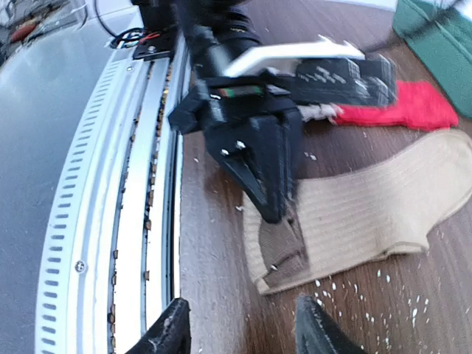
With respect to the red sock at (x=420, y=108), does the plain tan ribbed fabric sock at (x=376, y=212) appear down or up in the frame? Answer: down
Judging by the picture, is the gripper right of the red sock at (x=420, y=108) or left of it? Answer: left
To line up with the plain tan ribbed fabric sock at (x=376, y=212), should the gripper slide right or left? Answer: right
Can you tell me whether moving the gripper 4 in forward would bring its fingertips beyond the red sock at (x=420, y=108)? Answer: no
